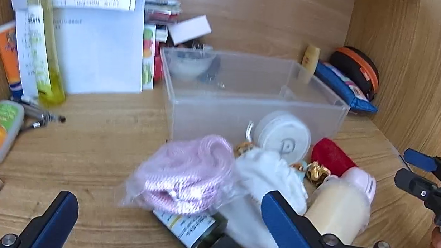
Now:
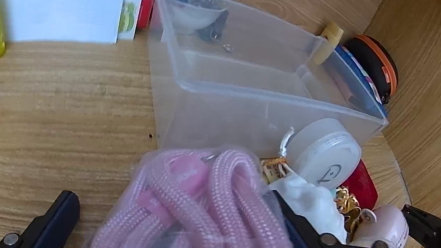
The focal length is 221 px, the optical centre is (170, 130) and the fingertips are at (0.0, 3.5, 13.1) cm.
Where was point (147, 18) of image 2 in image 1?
[160, 72]
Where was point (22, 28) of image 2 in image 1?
[75, 84]
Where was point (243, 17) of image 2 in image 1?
[229, 60]
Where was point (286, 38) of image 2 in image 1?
[268, 68]
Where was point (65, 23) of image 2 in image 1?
[105, 80]
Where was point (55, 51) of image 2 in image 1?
[101, 98]
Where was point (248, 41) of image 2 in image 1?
[235, 77]
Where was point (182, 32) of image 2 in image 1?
[185, 79]
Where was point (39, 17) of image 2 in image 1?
[88, 76]
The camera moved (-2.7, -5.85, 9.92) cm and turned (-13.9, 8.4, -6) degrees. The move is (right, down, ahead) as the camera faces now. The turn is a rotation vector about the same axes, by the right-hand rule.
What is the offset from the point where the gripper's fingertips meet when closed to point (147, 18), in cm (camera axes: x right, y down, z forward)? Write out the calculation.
Match in image 1: (160, 72)
Lens distortion: too large to triangulate
Depth by eye ≈ 22.2 cm
Right of the camera ≈ -2.5 cm
Down from the camera ≈ -12.5 cm
From the fingertips = (right, down, depth) - fingertips = (-2.5, -12.5, 22.2) - (0.0, 3.5, 13.1) = (-2.5, -16.0, 9.1) cm
Is that point where the fingertips would close? no
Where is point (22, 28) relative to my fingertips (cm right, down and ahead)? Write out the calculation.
Match in image 1: (75, 84)
Lens distortion: too large to triangulate
Depth by eye ≈ 18.3 cm
Right of the camera ≈ -16.3 cm
Down from the camera ≈ -11.2 cm
From the fingertips = (right, down, depth) - fingertips = (-16.3, -11.2, 18.3) - (0.0, 3.5, 13.1) = (-16.3, -14.7, 5.2) cm
Is that point where the fingertips would close? no
